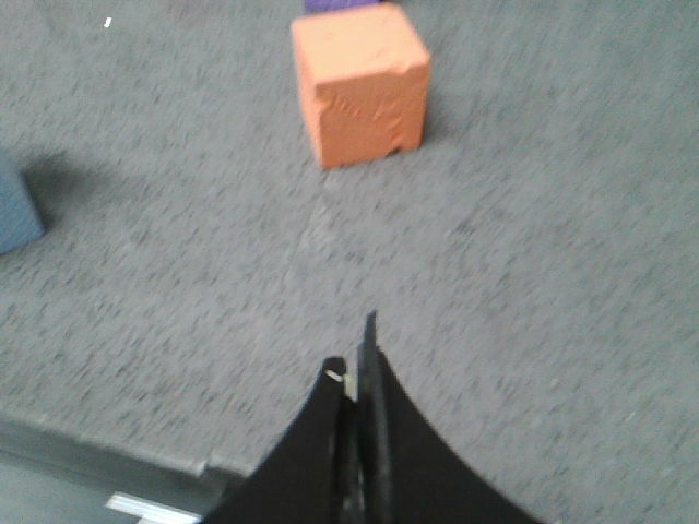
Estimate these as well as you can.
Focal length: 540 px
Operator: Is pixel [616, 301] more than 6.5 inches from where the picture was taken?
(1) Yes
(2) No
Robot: (1)
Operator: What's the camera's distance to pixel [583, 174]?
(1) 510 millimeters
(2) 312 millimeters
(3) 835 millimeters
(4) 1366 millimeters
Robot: (2)
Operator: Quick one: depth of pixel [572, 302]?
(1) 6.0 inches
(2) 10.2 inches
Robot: (2)
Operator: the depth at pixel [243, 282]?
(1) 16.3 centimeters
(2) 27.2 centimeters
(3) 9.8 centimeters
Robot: (2)
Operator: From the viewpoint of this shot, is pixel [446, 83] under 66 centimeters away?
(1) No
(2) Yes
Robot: (2)
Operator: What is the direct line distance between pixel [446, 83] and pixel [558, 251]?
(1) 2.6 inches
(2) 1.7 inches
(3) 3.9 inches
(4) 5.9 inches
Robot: (4)
